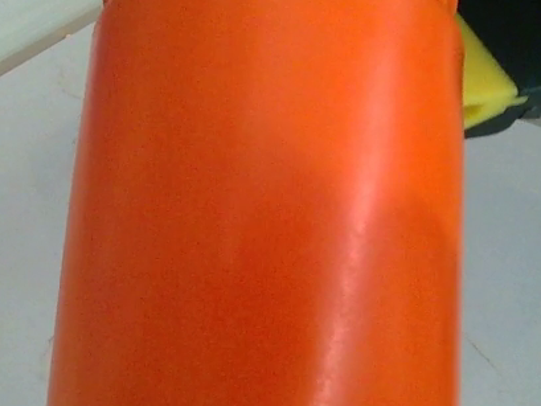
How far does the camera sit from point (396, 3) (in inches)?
2.53

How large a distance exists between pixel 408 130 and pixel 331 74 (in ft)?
0.04

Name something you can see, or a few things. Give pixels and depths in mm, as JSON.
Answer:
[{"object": "bottle", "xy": [255, 259], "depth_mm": 54}]

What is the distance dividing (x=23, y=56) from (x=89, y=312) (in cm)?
53.4

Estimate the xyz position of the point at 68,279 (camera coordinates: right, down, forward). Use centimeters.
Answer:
(-2.5, 0.9, 6.2)

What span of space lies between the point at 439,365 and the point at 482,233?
399 millimetres

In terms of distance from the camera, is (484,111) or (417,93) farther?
(484,111)

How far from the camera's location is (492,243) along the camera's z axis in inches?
16.69

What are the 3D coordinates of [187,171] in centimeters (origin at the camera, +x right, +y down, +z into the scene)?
(-0.9, -0.3, 5.6)

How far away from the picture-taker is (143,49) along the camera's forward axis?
6.2cm

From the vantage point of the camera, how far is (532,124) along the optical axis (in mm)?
561

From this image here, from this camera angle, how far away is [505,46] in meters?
0.13

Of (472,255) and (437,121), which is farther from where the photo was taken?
(472,255)

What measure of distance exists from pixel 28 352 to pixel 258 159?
11.52 inches

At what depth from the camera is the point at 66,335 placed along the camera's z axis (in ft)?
0.20

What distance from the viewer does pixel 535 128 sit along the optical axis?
556 millimetres

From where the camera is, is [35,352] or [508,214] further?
[508,214]

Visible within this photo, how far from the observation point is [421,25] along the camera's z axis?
0.217 feet
